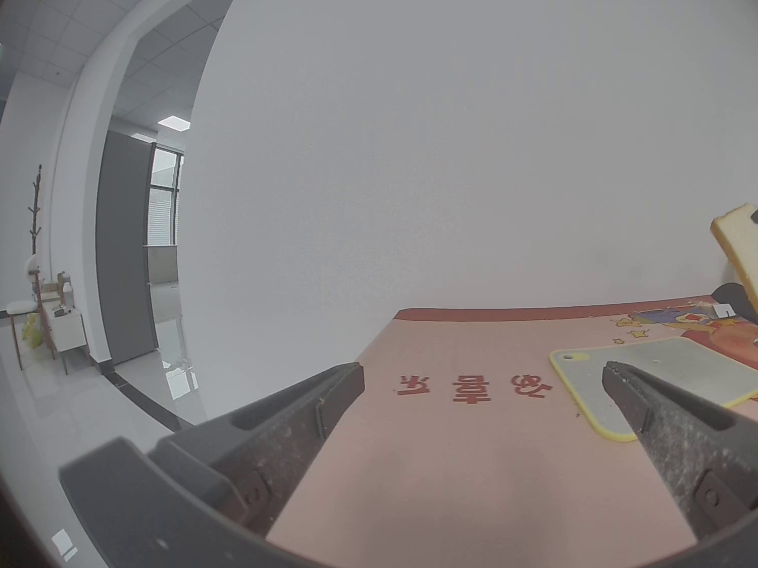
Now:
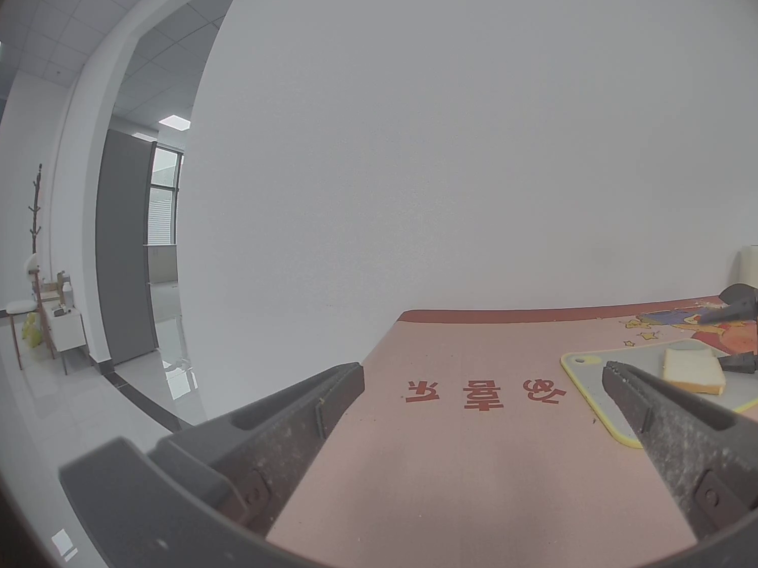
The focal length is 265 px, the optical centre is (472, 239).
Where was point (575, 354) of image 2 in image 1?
[564, 351]
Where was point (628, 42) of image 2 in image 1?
[622, 43]
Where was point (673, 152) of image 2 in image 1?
[666, 152]
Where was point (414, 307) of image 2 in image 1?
[410, 306]
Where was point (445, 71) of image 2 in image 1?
[440, 74]
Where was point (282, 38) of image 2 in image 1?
[280, 42]
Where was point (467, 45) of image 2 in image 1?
[461, 49]
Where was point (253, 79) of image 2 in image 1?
[252, 82]
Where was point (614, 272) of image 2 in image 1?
[607, 271]
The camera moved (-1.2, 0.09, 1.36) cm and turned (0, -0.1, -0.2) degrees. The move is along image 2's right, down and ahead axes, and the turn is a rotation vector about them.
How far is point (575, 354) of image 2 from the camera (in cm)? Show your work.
In image 1: (564, 351)
Lens distortion: too large to triangulate
Depth ≈ 35.9 cm
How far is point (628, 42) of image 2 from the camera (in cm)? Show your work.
In image 1: (622, 43)
Lens distortion: too large to triangulate
Depth ≈ 60.4 cm
